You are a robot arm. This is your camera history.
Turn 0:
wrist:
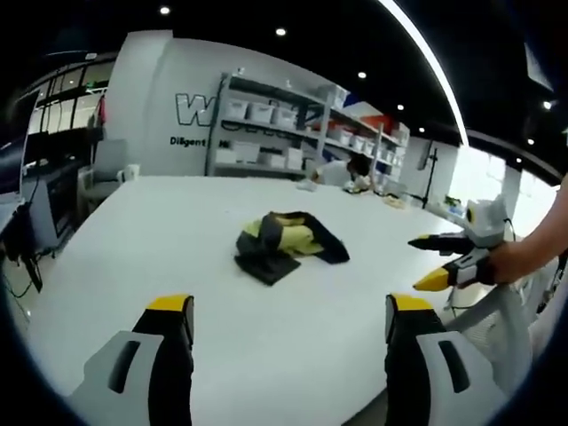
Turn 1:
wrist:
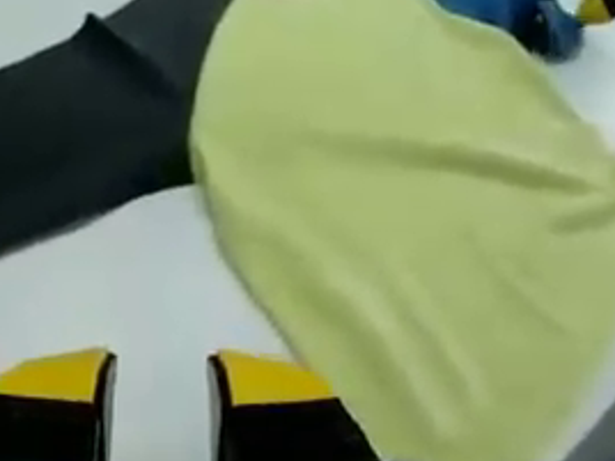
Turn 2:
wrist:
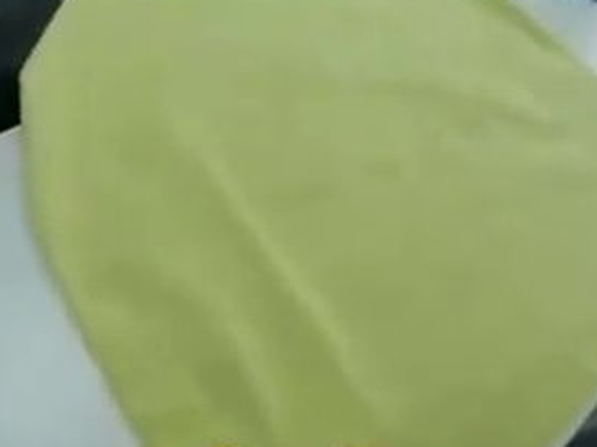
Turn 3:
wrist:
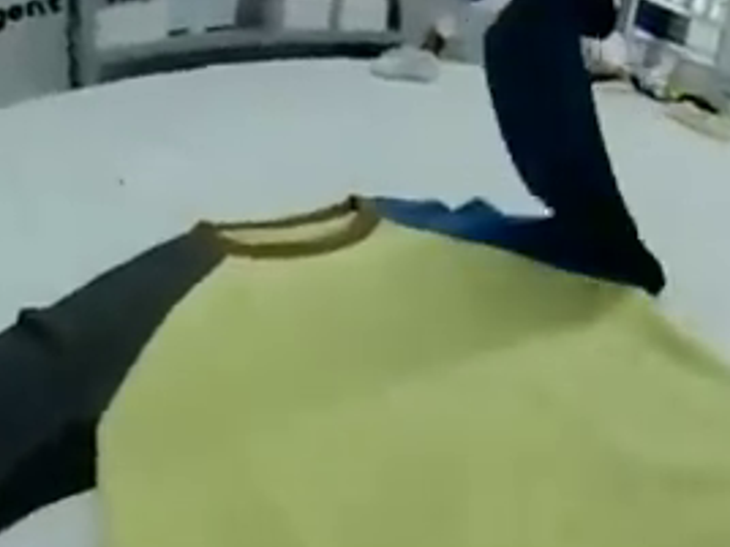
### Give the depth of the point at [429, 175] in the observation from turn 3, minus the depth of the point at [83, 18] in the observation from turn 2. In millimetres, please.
326

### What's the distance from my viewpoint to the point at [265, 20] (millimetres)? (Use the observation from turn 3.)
2403

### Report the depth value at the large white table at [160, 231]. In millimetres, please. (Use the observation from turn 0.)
387

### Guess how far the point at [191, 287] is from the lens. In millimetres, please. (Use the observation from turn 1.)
237

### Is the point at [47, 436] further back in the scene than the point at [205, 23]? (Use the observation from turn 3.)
No.

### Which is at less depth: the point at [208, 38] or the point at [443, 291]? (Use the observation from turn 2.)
point at [443, 291]

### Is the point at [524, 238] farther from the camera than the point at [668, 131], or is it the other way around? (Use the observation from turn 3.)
point at [668, 131]

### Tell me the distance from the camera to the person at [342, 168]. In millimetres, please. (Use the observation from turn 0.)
1956

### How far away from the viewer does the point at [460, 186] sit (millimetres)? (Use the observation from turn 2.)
207

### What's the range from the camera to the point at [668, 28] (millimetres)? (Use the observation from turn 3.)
3974

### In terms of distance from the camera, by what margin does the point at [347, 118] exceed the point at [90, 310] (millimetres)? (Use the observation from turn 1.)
98

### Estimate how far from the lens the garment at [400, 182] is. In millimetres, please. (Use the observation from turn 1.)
307

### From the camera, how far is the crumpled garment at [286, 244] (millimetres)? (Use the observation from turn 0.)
405

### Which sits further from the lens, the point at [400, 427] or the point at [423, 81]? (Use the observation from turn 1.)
point at [423, 81]

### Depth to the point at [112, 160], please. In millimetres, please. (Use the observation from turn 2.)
182

